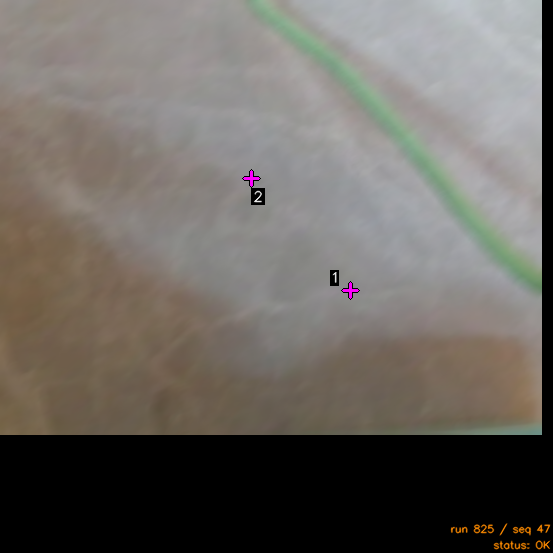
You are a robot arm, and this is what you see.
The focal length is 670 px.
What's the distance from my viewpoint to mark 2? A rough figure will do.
around 0.16 metres
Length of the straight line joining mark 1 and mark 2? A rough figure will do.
around 0.04 metres
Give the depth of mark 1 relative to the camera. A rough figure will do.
around 0.16 metres
